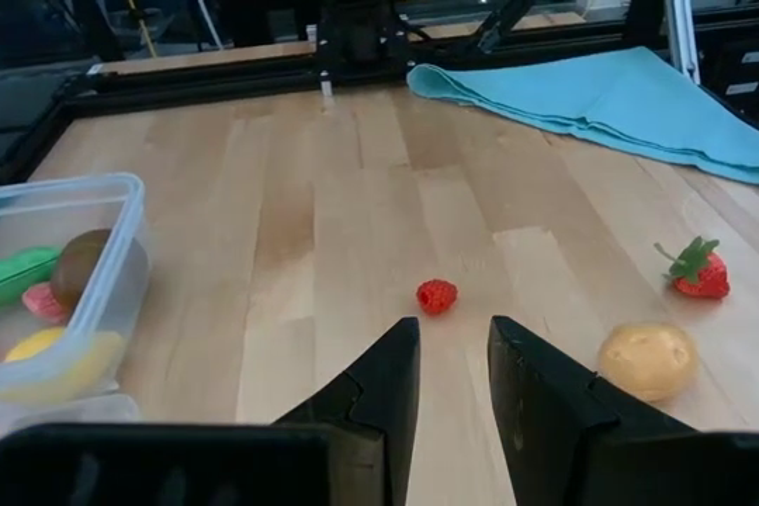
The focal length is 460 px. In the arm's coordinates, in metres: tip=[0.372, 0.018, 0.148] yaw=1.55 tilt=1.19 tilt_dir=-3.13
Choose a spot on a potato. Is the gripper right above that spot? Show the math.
Potato: at (647, 360)
Going straight down, the gripper lands: below the image
Gap right in the image ≈ 0.105 m
Gap up in the image ≈ 0.072 m
Image right, in the arm's axes = (cos(yaw), sin(yaw)) = (cos(1.55), sin(1.55)) = (0.021, 1.000)
Image up, in the arm's axes = (-sin(yaw), cos(yaw)) = (-1.000, 0.021)
Move = gap right × image right + gap up × image up = 0.105 × (0.021, 1.000) + 0.072 × (-1.000, 0.021) = (-0.070, 0.107) m
Target = tip + move = (0.372, 0.018) + (-0.070, 0.107) = (0.302, 0.125) m
Distance to move = √((-0.070)² + 0.107²) = 0.128 m
Lined up (within 0.02 m)? 0.128 ≥ 0.02, so no
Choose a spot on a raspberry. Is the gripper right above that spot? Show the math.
Raspberry: at (436, 294)
Going straight down, the gripper lands: below the image
Gap right in the image ≈ -0.005 m
Gap up in the image ≈ 0.137 m
Image right, in the arm's axes = (cos(yaw), sin(yaw)) = (cos(1.55), sin(1.55)) = (0.021, 1.000)
Image up, in the arm's axes = (-sin(yaw), cos(yaw)) = (-1.000, 0.021)
Move = gap right × image right + gap up × image up = -0.005 × (0.021, 1.000) + 0.137 × (-1.000, 0.021) = (-0.137, -0.002) m
Target = tip + move = (0.372, 0.018) + (-0.137, -0.002) = (0.235, 0.016) m
Distance to move = √((-0.137)² + (-0.002)²) = 0.137 m
Lined up (within 0.02 m)? 0.137 ≥ 0.02, so no
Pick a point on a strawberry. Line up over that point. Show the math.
Strawberry: at (699, 270)
Going straight down, the gripper lands: below the image
Gap right in the image ≈ 0.165 m
Gap up in the image ≈ 0.142 m
Image right, in the arm's axes = (cos(yaw), sin(yaw)) = (cos(1.55), sin(1.55)) = (0.021, 1.000)
Image up, in the arm's axes = (-sin(yaw), cos(yaw)) = (-1.000, 0.021)
Move = gap right × image right + gap up × image up = 0.165 × (0.021, 1.000) + 0.142 × (-1.000, 0.021) = (-0.139, 0.168) m
Target = tip + move = (0.372, 0.018) + (-0.139, 0.168) = (0.233, 0.186) m
Distance to move = √((-0.139)² + 0.168²) = 0.218 m
Lined up already (within 0.02 m)? 0.218 ≥ 0.02, so no
